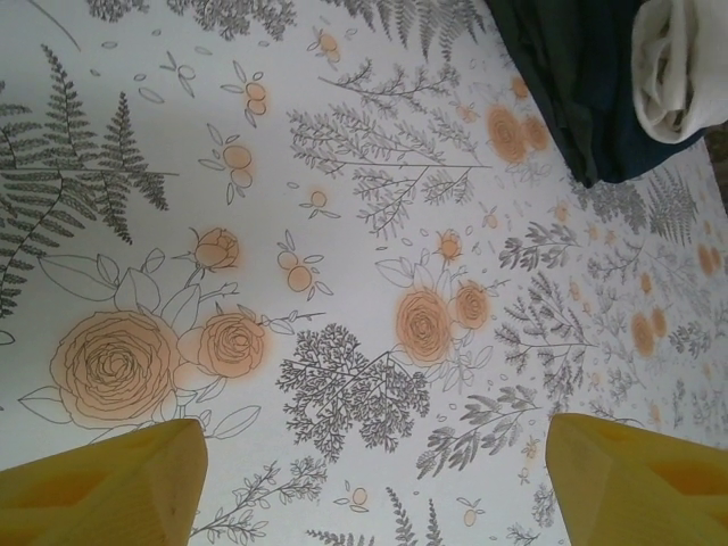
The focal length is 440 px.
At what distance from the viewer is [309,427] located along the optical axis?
19.2 centimetres

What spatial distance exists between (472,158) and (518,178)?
4.9 centimetres

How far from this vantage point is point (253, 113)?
0.208m

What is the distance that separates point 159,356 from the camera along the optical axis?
0.537 feet

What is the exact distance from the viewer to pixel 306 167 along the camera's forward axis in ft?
0.717

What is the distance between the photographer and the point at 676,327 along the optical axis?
43.4 cm

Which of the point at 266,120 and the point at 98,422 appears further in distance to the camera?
the point at 266,120

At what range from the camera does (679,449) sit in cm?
7.2

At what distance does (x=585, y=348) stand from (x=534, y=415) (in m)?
0.084

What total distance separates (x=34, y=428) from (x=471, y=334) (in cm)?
20.8

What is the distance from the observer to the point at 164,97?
0.185 meters

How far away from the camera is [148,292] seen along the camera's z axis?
0.166 metres

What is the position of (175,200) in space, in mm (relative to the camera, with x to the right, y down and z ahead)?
(-78, -30, 179)

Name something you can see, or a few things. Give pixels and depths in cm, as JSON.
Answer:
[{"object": "flowered table", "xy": [342, 228], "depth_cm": 22.4}]

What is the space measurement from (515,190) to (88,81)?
26.3cm

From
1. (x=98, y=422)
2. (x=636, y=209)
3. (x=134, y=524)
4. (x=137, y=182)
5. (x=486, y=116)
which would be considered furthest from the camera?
(x=636, y=209)

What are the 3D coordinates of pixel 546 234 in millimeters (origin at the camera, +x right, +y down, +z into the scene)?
(134, -29, 333)

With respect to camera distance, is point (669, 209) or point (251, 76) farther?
point (669, 209)
